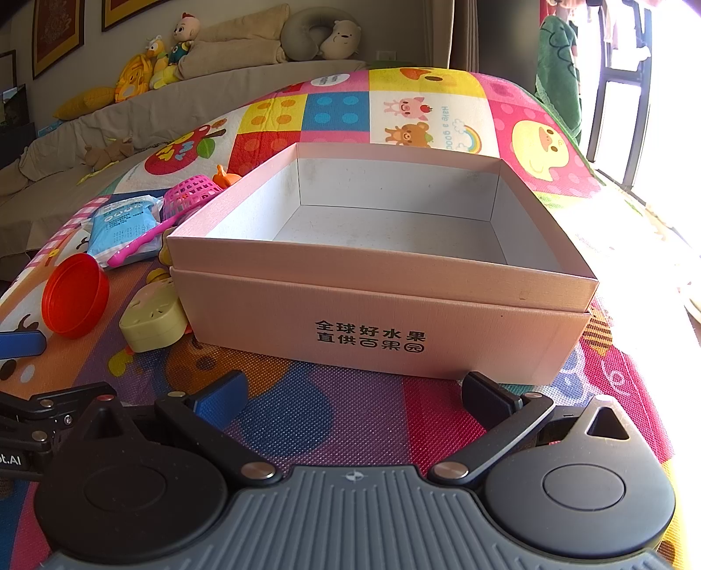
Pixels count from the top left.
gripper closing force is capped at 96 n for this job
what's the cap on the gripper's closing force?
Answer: 96 n
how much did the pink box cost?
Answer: can't tell from the photo
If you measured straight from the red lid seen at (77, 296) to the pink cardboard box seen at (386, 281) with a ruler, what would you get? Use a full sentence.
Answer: The distance from the red lid seen at (77, 296) to the pink cardboard box seen at (386, 281) is 223 millimetres.
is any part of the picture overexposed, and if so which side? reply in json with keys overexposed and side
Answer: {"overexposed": true, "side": "right"}
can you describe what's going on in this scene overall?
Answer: a gripper with two open jaws is facing an open, empty pink box on a colorful cartoon-patterned cloth. to the left of the box are a few small items, including a red cup-like piece, a pale yellow block and a blue and white packet. behind it there's a couch with cushions and plush toys, and bright light comes in from the right.
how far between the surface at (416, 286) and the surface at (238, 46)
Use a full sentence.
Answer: The estimated distance from the surface at (238, 46) to the surface at (416, 286) is 1377 millimetres.
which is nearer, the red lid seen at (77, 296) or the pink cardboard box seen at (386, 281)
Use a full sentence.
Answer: Measured from the camera, the closer of the red lid seen at (77, 296) and the pink cardboard box seen at (386, 281) is the pink cardboard box.
